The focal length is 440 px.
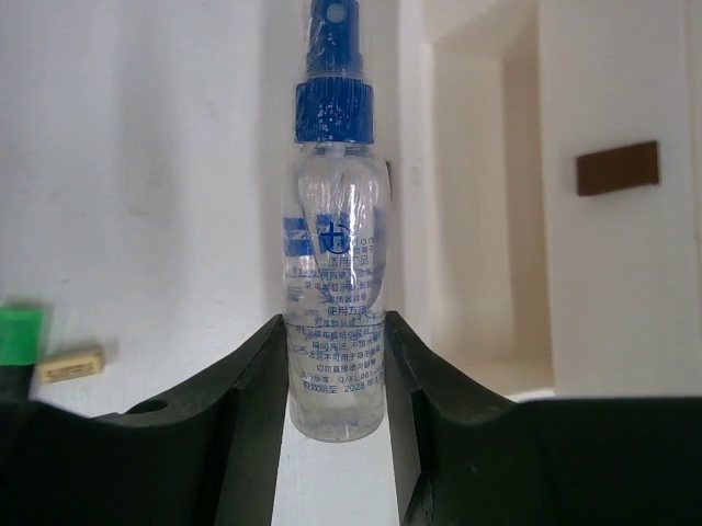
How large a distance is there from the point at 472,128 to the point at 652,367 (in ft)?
0.60

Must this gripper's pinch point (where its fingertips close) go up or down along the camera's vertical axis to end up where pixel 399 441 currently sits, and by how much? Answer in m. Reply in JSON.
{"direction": "down", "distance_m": 0.020}

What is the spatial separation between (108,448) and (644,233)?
0.736ft

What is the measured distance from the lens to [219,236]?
323mm

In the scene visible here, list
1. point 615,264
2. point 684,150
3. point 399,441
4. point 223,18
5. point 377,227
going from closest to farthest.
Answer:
point 399,441 → point 377,227 → point 684,150 → point 615,264 → point 223,18

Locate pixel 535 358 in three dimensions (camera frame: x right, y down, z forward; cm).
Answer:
(11.1, 5.6, 26.2)

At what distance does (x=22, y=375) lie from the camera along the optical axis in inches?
10.11

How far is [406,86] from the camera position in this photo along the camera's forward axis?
213mm

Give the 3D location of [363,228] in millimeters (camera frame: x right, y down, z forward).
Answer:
(3, -10, 117)

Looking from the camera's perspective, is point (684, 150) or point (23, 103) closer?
point (684, 150)

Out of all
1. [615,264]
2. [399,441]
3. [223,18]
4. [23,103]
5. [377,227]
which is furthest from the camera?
[223,18]

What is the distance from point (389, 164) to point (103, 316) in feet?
0.71

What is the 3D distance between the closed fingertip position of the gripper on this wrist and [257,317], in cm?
19.6

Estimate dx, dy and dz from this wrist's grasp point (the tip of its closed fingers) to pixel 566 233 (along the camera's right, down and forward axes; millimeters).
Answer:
(121, -37, 86)

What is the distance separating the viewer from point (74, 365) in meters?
0.26

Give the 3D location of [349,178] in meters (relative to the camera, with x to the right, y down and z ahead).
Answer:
(-0.001, -0.023, 0.114)

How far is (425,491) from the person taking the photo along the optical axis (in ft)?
0.21

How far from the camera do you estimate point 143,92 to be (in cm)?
30.3

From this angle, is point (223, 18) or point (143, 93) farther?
point (223, 18)

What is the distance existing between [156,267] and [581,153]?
27.6 centimetres

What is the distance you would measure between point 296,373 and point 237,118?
26.0 cm

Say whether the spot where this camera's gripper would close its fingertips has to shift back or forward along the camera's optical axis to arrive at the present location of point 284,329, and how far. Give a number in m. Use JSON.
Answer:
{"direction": "back", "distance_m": 0.020}

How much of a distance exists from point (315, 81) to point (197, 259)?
23.0cm

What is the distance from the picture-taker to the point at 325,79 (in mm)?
113

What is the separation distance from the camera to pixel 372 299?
12.4cm

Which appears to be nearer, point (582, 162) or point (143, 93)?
point (582, 162)

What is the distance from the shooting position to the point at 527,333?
267 mm
